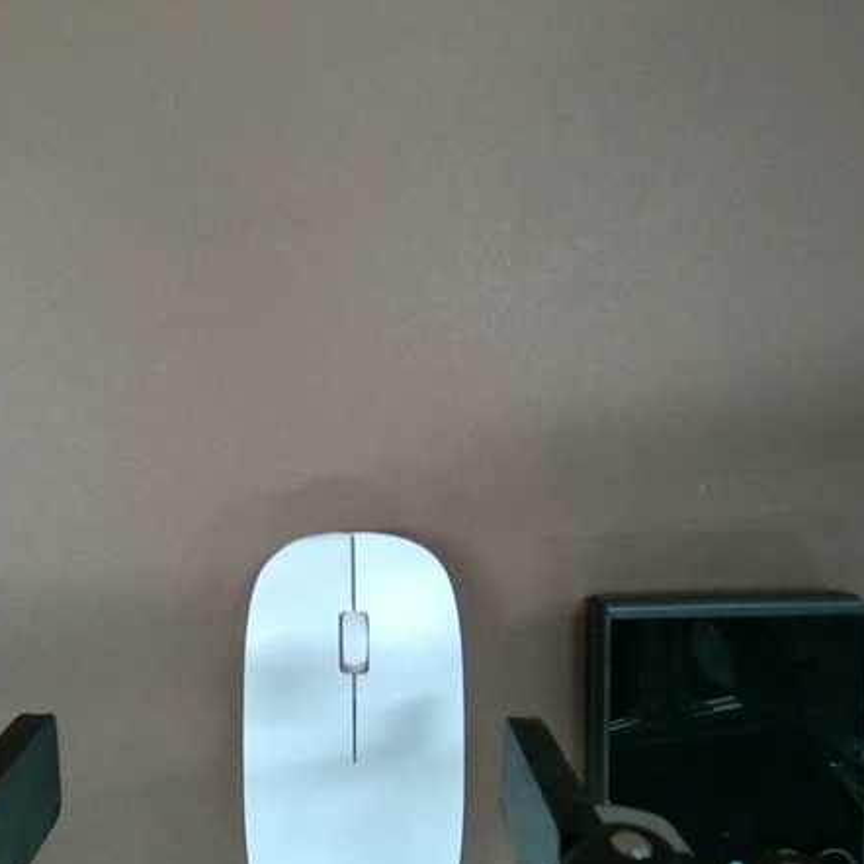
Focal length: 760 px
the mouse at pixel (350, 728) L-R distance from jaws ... 0.016 m right.
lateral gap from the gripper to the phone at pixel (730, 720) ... 0.117 m right.
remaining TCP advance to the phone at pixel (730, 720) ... 0.036 m.
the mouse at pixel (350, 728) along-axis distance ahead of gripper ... 0.024 m.
